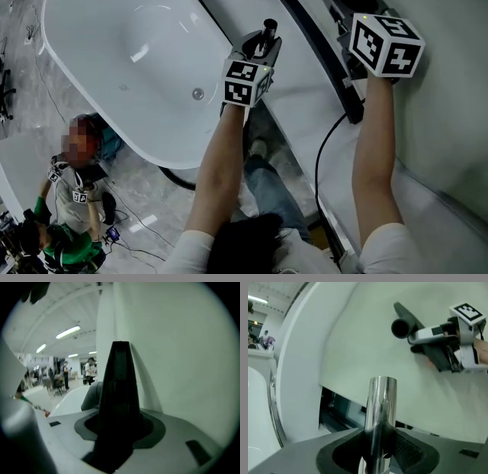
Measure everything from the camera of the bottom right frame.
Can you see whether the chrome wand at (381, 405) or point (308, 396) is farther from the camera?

point (308, 396)

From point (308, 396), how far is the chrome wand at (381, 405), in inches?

~15.3in

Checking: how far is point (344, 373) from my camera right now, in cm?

Somewhere near 31.6cm.

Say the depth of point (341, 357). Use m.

That's 0.333m.

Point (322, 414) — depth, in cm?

Roughly 53.0cm.

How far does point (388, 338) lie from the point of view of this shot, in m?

It's roughly 0.252m from the lens.

